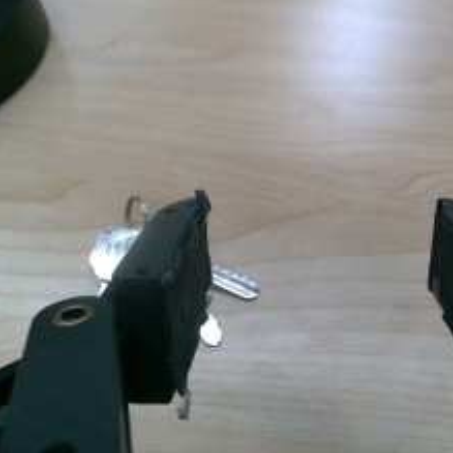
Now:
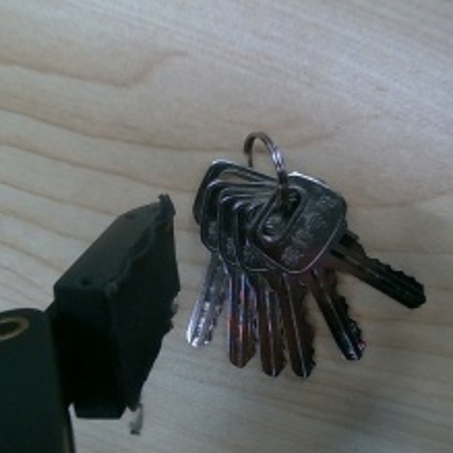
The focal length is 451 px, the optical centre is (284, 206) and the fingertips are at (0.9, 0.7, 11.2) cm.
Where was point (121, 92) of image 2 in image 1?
[47, 204]
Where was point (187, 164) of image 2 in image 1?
[88, 236]
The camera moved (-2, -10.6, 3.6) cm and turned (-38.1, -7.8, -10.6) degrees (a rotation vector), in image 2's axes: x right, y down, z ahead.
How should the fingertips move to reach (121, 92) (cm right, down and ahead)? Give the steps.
In image 1: (47, 204)
Lens distortion: small
Corrected for the turn = (47, 204) rotated by (38.1, 7.8, 10.6) degrees = (102, -192)
Shift in y = -192 − 92 = -284 px
Pixels from centre = -192 − 206 = -398 px
Depth = (focal length × move down − pixels from centre × move ahead) / shift = (451 × (-10.6) − (-398) × 3.6) / (-284) = (-4780.6 − (-1432.8)) / (-284) = -3347.8 / (-284) = 11.8 cm
Right of the camera = (x − centre x) × depth / focal length = (121 − 284) × 11.8 / 451 = -4.3 cm
Down from the camera = (y − centre y) × depth / focal length = (92 − 206) × 11.8 / 451 = -3.0 cm
From the fingertips = (right, down, depth) − fingertips = (-4.3, -3.0, 11.8) − (0.9, 0.7, 11.2) = (-5.2, -3.7, 0.6) cm
Would closing now pinch that exact spot? no
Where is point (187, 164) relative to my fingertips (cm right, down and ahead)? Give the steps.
In image 1: (88, 236)
Lens distortion: small
Corrected for the turn = (88, 236) rotated by (38.1, 7.8, 10.6) degrees = (152, -134)
Shift in y = -134 − 164 = -298 px
Pixels from centre = -134 − 206 = -340 px
Depth = (focal length × move down − pixels from centre × move ahead) / shift = (451 × (-10.6) − (-340) × 3.6) / (-298) = (-4780.6 − (-1224)) / (-298) = -3556.6 / (-298) = 11.9 cm
Right of the camera = (x − centre x) × depth / focal length = (187 − 284) × 11.9 / 451 = -2.6 cm
Down from the camera = (y − centre y) × depth / focal length = (164 − 206) × 11.9 / 451 = -1.1 cm
From the fingertips = (right, down, depth) − fingertips = (-2.6, -1.1, 11.9) − (0.9, 0.7, 11.2) = (-3.5, -1.8, 0.7) cm
Would closing now pinch that exact spot? maybe
